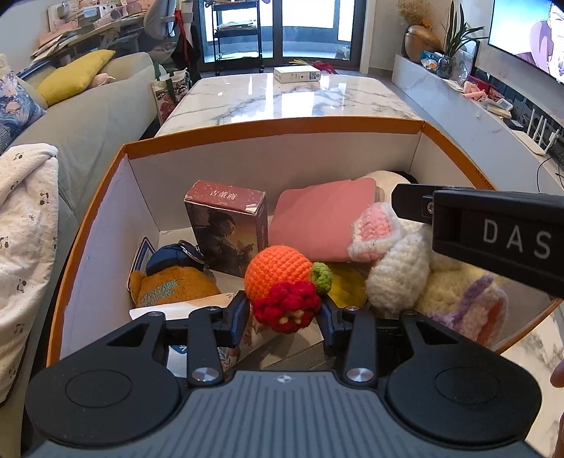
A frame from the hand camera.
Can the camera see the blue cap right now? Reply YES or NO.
YES
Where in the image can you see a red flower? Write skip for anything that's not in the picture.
285,305
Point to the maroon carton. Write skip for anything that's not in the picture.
229,226
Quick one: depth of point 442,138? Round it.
Roughly 0.20m
